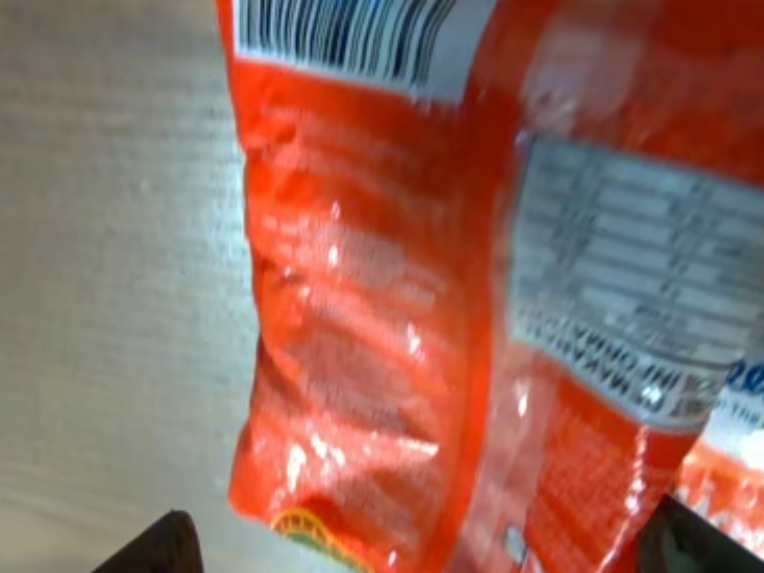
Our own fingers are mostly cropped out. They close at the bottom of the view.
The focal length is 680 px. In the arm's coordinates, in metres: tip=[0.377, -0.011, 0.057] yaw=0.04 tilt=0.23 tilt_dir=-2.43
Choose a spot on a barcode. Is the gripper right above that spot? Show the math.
Barcode: at (354, 13)
Going straight down, the gripper lands at: (458, 305)
Gap right in the image: about -0.013 m
Gap up in the image: about 0.066 m
Image right, in the arm's axes = (cos(yaw), sin(yaw)) = (cos(0.04), sin(0.04)) = (0.999, 0.040)
Image up, in the arm's axes = (-sin(yaw), cos(yaw)) = (-0.040, 0.999)
Move = gap right * image right + gap up * image up = -0.013 * (0.999, 0.040) + 0.066 * (-0.040, 0.999) = (-0.016, 0.065) m
New position = tip + move = (0.377, -0.011) + (-0.016, 0.065) = (0.361, 0.054) m
Distance to move = sqrt((-0.016)^2 + 0.065^2) = 0.067 m
Lined up (within 0.02 m)? 0.067 >= 0.02, so no
